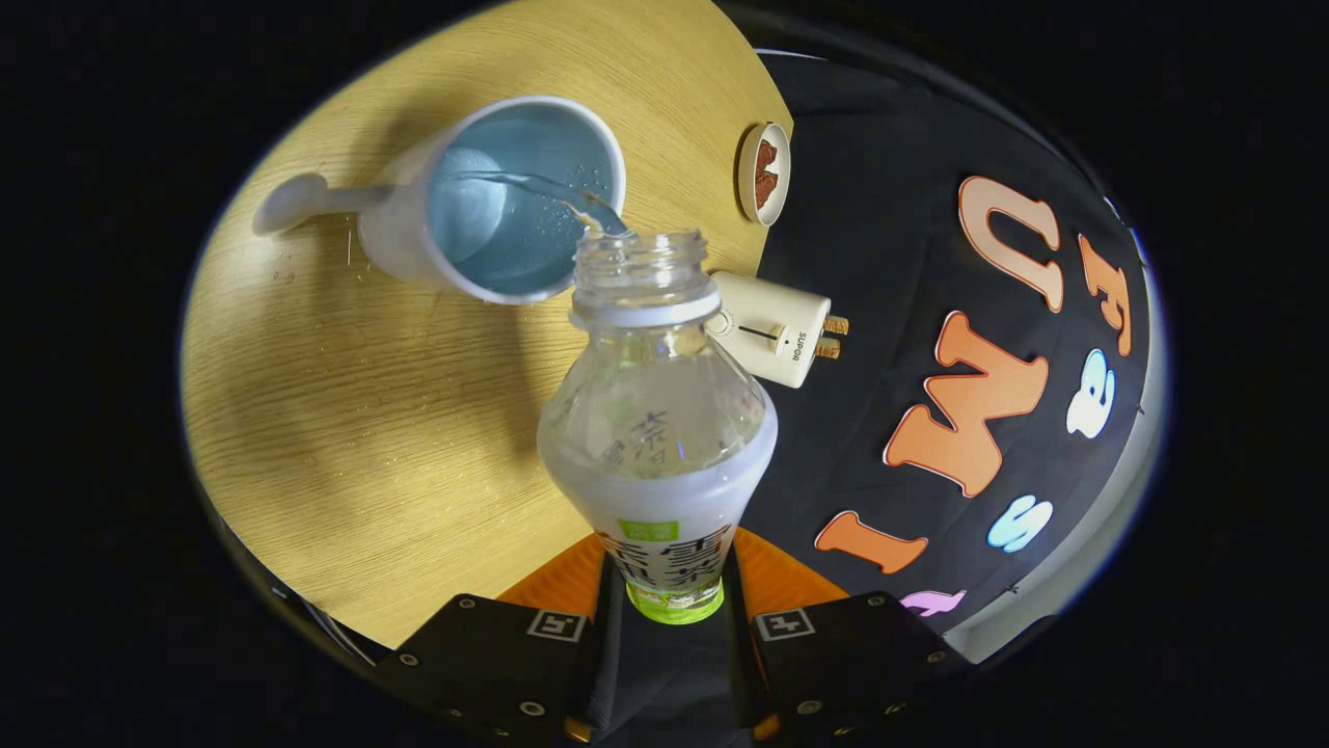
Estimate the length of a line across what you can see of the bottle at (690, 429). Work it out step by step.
Real span ≈ 5.2 cm
Edges: (551, 399), (772, 447)
Span in the image = √((772 - 551)² + (447 - 399)²) = 226 px
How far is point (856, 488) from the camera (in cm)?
59.8
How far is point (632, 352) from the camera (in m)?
0.07
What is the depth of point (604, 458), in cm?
6.6
